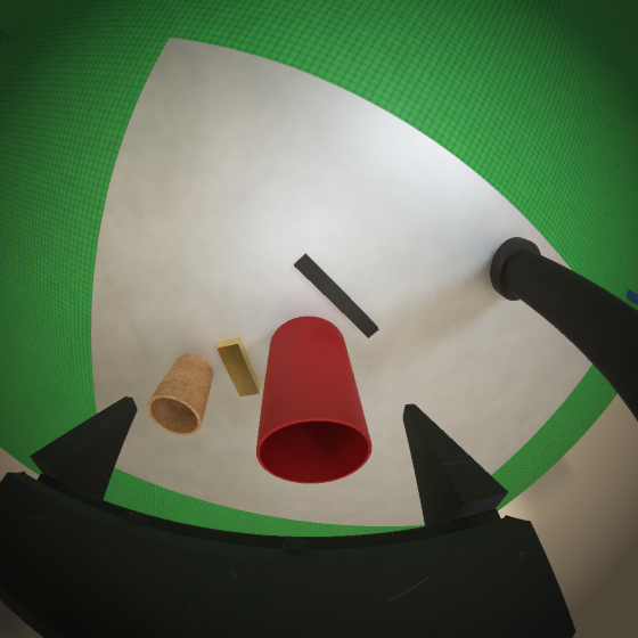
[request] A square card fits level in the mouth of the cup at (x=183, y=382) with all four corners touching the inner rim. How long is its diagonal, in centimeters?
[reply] 6.2 cm
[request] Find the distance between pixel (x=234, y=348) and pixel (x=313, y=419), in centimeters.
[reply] 18.1 cm
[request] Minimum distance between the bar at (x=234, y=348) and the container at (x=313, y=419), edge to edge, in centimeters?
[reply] 3.0 cm
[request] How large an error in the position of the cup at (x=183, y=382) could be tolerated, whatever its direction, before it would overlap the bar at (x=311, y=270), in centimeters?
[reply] 18.2 cm
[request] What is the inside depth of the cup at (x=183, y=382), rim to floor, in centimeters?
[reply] 8.9 cm
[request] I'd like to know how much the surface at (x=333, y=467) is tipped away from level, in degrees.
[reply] 90 degrees
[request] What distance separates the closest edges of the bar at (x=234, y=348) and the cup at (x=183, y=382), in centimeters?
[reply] 2.7 cm
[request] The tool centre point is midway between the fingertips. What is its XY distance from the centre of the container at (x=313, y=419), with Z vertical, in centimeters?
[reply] 13.7 cm
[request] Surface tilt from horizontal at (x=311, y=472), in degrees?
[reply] 90 degrees
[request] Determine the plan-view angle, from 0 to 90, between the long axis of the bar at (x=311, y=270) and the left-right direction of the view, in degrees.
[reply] 47 degrees
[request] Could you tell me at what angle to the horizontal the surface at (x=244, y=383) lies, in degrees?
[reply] 0 degrees
